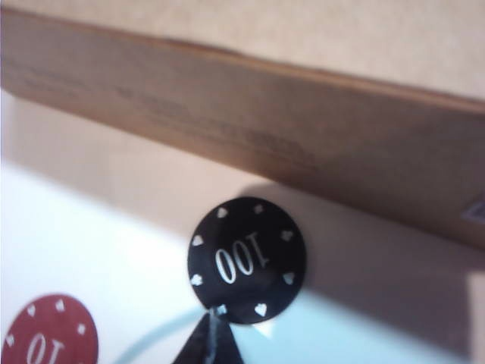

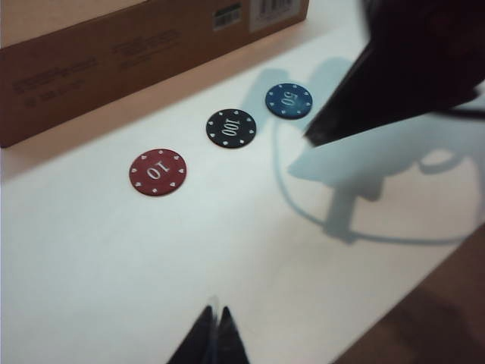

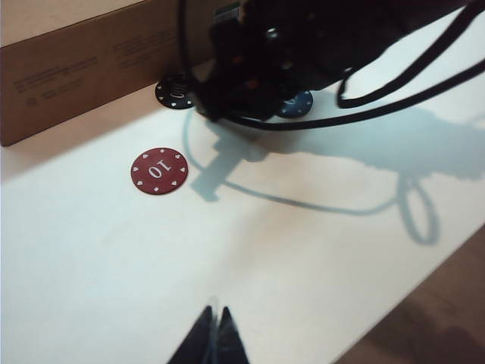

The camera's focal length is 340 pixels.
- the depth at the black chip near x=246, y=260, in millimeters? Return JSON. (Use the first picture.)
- {"result_mm": 107}
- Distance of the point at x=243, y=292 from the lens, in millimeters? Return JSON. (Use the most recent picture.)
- {"result_mm": 196}
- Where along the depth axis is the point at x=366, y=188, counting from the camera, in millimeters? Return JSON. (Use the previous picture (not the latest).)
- {"result_mm": 238}
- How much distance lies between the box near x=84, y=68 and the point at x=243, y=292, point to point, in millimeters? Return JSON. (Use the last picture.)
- {"result_mm": 187}
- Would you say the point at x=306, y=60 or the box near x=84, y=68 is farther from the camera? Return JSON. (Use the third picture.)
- {"result": "box near x=84, y=68"}
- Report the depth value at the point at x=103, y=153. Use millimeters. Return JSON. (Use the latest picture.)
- {"result_mm": 245}
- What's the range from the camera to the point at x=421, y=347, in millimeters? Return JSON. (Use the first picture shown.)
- {"result_mm": 89}
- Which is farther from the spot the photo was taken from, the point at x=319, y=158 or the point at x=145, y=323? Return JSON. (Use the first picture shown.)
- {"result": "point at x=145, y=323"}
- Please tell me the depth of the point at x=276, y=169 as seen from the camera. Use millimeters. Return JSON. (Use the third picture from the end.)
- {"result_mm": 97}
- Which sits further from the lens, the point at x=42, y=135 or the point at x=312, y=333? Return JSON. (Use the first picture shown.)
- {"result": "point at x=42, y=135"}
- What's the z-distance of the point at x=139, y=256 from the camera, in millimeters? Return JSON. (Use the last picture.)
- {"result_mm": 205}
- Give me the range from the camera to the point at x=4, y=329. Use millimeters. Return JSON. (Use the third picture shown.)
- {"result_mm": 180}
